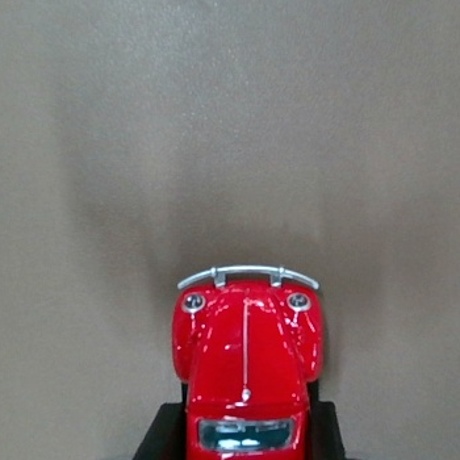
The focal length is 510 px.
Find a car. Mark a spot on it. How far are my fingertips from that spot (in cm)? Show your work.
Where the fingertips would meet: at (248, 430), depth ≈ 16.4 cm
Car: at (247, 330), depth ≈ 13.5 cm
Forward = object depth - fingertip depth = 13.5 - 16.4 = -2.9 cm
Right of the fingertips ≈ 0.2 cm
Down from the fingertips ≈ -3.8 cm
Distance = √(forward² + right² + down²) = √((-2.9)² + 0.2² + (-3.8)²) = 4.8 cm
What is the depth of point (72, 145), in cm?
15.3
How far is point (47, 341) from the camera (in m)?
0.163
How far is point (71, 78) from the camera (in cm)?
15.0
